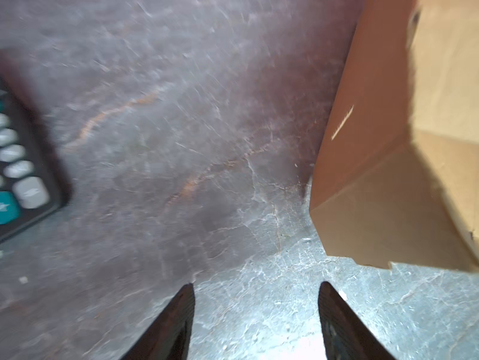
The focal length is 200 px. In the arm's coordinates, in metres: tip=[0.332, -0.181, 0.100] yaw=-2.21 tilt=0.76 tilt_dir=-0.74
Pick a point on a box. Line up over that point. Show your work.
Box: pixel (441, 38)
Going straight down, the gripper lands at: (244, 271)
Offset right in the picture ≈ 0.060 m
Offset up in the picture ≈ 0.086 m
Picture right, in the arm's axes = (cos(yaw), sin(yaw)) = (cos(-2.21), sin(-2.21)) = (-0.597, -0.803)
Picture up, in the arm's axes = (-sin(yaw), cos(yaw)) = (0.803, -0.597)
Move = offset right × picture right + offset up × picture up = 0.060 × (-0.597, -0.803) + 0.086 × (0.803, -0.597) = (0.033, -0.100) m
Target = tip + move = (0.332, -0.181) + (0.033, -0.100) = (0.365, -0.281) m
Distance to move = √(0.033² + (-0.100)²) = 0.105 m
Lined up to begin with (within 0.02 m)? 0.105 ≥ 0.02, so no
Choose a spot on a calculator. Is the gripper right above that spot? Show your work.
Calculator: pixel (16, 193)
Going straight down, the gripper lands at: (244, 271)
Offset right in the picture ≈ -0.182 m
Offset up in the picture ≈ 0.059 m
Picture right, in the arm's axes = (cos(yaw), sin(yaw)) = (cos(-2.21), sin(-2.21)) = (-0.597, -0.803)
Picture up, in the arm's axes = (-sin(yaw), cos(yaw)) = (0.803, -0.597)
Move = offset right × picture right + offset up × picture up = -0.182 × (-0.597, -0.803) + 0.059 × (0.803, -0.597) = (0.156, 0.111) m
Target = tip + move = (0.332, -0.181) + (0.156, 0.111) = (0.488, -0.070) m
Distance to move = √(0.156² + 0.111²) = 0.191 m
Lined up (within 0.02 m)? 0.191 ≥ 0.02, so no
